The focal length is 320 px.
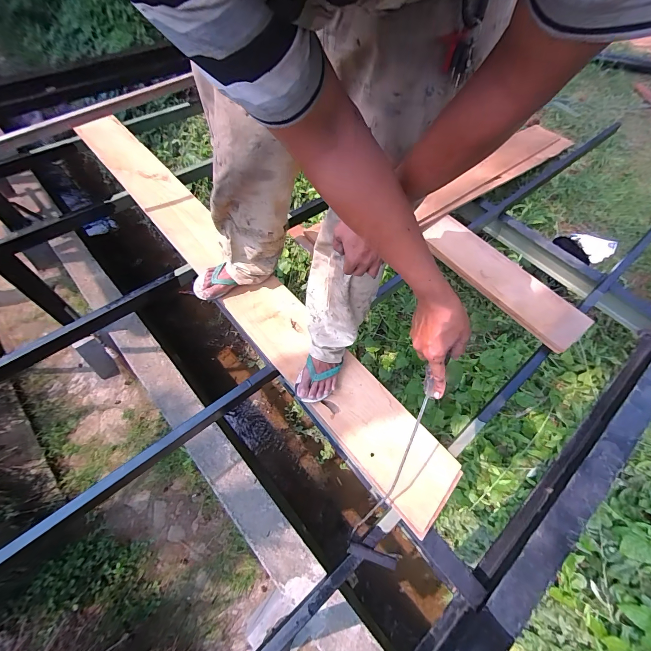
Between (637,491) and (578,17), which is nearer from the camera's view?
(578,17)

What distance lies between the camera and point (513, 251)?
142.9cm

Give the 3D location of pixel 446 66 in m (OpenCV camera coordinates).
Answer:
(0.150, -0.321, 0.398)

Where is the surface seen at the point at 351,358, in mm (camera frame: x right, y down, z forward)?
(77, 99, 944)

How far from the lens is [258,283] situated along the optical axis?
105.8cm

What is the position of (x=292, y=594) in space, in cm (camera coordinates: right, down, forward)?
(-23.5, 188.6, 224.6)

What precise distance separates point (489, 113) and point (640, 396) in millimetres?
1102

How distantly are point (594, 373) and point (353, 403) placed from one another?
1099 millimetres

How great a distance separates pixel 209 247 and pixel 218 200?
1.758ft

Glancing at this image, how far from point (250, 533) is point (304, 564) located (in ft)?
1.485

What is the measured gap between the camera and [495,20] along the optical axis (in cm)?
39.0

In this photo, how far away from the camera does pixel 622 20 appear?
19.7cm

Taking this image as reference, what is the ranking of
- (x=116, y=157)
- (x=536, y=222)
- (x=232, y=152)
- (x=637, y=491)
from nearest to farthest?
1. (x=232, y=152)
2. (x=637, y=491)
3. (x=116, y=157)
4. (x=536, y=222)

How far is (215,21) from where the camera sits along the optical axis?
20.4cm

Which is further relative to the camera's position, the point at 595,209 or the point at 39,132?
the point at 595,209

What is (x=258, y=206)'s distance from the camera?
0.708 m

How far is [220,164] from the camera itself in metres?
0.606

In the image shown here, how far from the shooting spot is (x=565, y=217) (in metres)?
1.751

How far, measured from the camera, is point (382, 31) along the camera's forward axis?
1.269 ft

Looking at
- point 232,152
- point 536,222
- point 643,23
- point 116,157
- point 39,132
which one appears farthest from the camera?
point 536,222

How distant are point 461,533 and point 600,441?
1498mm

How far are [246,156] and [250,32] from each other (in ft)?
1.297

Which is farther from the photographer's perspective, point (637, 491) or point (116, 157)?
point (116, 157)
